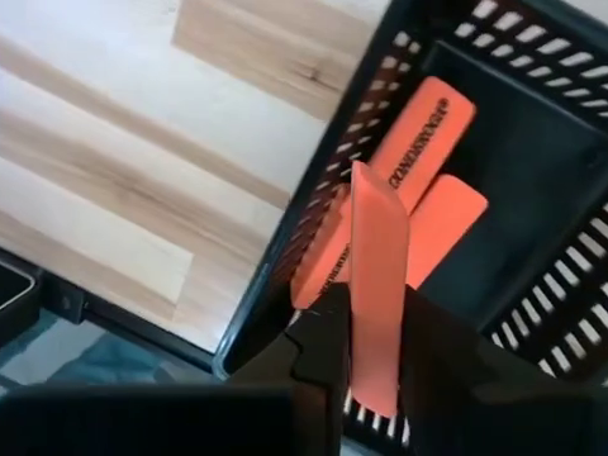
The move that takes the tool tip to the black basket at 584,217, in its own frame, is 86 mm to the right, 5 mm up and 51 mm forward.
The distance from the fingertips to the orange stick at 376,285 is 26 mm.
